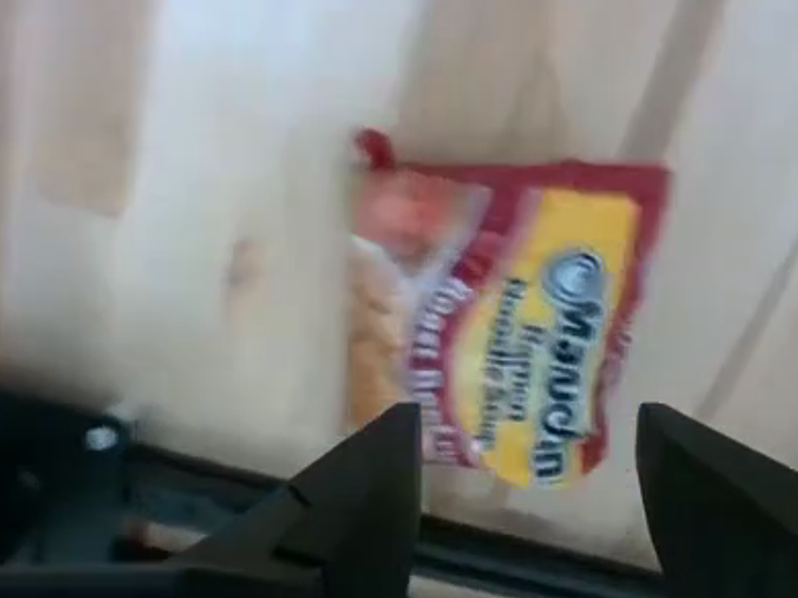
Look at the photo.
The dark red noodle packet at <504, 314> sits 12.5 centimetres from the gripper's fingertips.
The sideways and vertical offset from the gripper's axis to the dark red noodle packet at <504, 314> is 0.2 centimetres right and 2.2 centimetres down.
